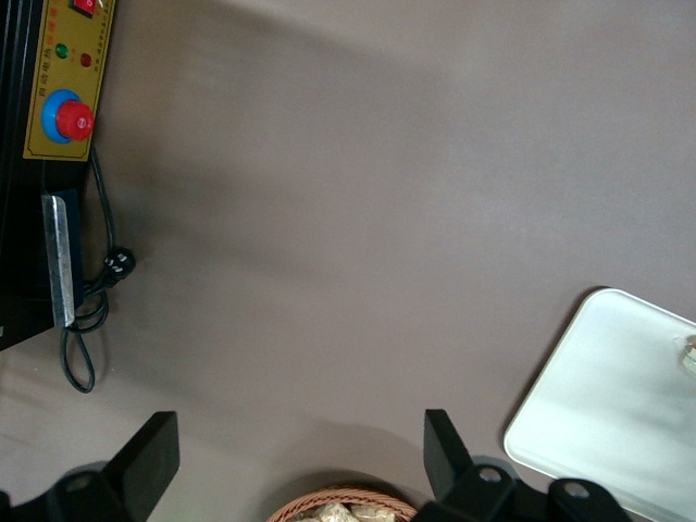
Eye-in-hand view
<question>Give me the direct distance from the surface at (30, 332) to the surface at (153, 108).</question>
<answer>Around 29.8 centimeters</answer>
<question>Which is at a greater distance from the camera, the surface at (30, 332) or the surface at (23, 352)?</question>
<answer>The surface at (23, 352)</answer>
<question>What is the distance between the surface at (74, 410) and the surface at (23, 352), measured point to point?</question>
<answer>Around 10.6 centimeters</answer>
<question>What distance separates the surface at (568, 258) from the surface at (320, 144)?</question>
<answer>Around 32.5 centimeters</answer>
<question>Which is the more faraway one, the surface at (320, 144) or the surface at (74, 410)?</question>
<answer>The surface at (74, 410)</answer>
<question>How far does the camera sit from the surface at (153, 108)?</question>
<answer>Around 49.7 centimeters</answer>
